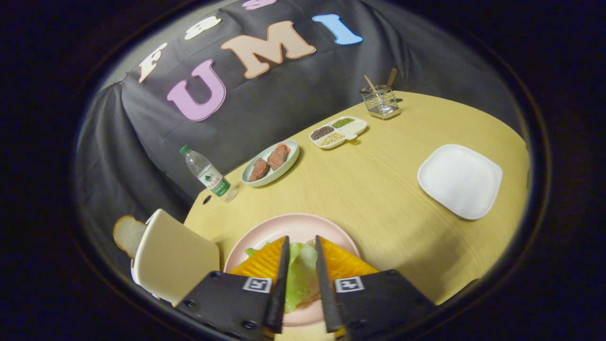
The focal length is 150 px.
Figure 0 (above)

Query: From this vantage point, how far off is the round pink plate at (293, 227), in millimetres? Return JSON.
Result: {"value_mm": 220}
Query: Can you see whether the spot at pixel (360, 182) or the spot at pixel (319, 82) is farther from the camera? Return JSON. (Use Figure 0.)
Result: {"value": "spot at pixel (319, 82)"}
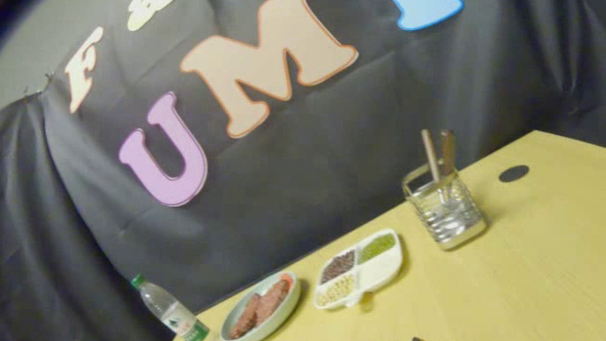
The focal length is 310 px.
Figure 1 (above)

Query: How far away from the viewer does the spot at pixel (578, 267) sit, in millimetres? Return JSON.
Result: {"value_mm": 181}
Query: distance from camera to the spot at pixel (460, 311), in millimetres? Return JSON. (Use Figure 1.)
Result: {"value_mm": 242}
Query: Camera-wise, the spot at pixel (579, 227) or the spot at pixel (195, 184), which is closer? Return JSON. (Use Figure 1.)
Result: {"value": "spot at pixel (579, 227)"}
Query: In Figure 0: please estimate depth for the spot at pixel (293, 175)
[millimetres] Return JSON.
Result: {"value_mm": 387}
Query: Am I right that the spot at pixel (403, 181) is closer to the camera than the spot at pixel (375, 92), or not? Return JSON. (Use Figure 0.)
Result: {"value": true}
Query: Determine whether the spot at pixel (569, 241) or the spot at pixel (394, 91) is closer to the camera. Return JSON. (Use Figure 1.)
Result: {"value": "spot at pixel (569, 241)"}
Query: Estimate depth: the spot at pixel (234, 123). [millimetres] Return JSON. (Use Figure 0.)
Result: {"value_mm": 638}
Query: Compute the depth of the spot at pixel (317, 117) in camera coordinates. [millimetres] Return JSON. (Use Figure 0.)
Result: {"value_mm": 691}
